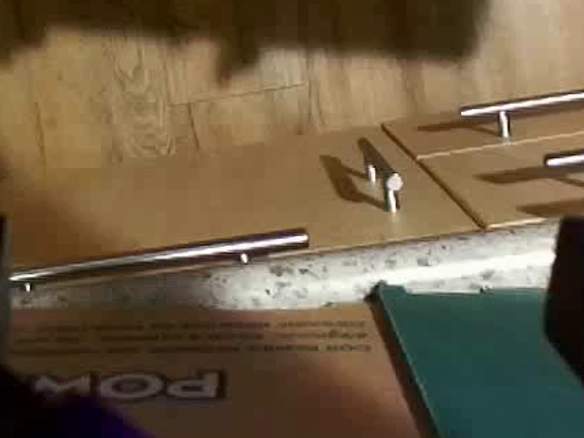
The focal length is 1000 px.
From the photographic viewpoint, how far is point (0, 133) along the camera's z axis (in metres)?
1.289

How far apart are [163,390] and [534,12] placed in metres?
0.995

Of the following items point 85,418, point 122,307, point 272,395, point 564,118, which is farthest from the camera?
point 564,118

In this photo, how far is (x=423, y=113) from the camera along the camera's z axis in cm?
129.5

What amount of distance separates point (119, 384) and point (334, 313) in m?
0.120

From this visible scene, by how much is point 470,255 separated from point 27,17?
0.908 metres

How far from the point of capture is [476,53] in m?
1.282

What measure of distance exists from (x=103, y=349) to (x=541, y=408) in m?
0.185

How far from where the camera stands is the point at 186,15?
1267 mm

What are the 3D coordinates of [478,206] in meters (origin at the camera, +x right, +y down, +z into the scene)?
(0.107, -0.009, 0.633)

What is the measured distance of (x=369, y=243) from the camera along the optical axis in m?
0.541

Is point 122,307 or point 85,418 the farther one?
point 122,307

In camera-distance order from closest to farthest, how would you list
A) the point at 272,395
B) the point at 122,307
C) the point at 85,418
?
the point at 85,418 → the point at 272,395 → the point at 122,307

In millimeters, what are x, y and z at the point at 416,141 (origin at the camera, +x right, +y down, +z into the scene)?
(116, -77, 1011)

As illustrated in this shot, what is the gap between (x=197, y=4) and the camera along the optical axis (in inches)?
49.73

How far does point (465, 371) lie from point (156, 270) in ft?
0.694

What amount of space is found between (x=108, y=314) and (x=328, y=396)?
15.8 centimetres

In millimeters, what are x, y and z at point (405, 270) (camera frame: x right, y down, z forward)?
(52, 24, 504)

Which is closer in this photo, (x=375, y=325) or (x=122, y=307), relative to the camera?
(x=375, y=325)

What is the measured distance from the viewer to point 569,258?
0.541 feet

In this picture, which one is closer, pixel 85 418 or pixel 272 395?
pixel 85 418

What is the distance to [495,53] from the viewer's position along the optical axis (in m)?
1.283

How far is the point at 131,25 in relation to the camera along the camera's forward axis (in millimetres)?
1267
